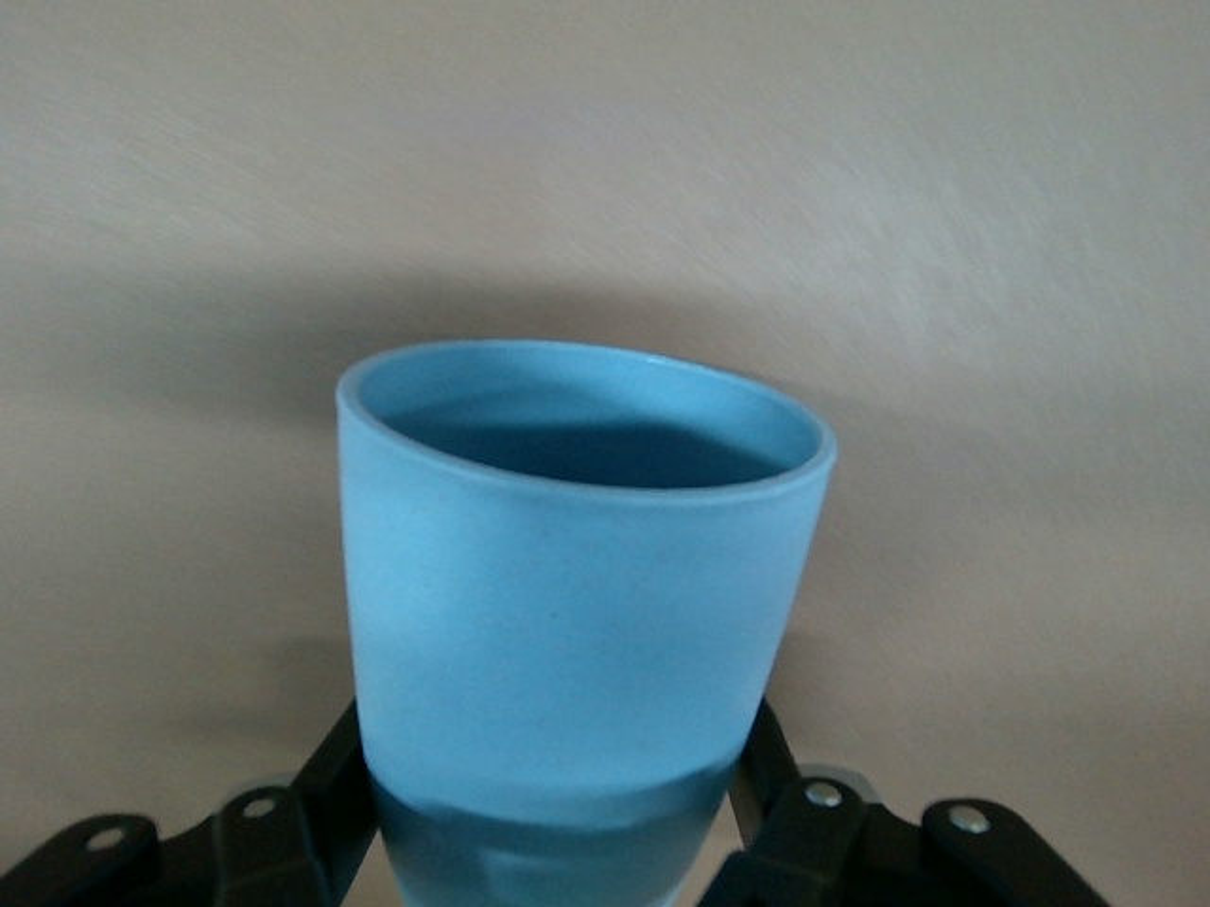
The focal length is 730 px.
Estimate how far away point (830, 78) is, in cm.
14.6
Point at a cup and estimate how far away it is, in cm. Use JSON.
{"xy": [581, 520], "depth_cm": 9.2}
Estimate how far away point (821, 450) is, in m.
0.116
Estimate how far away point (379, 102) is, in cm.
15.3
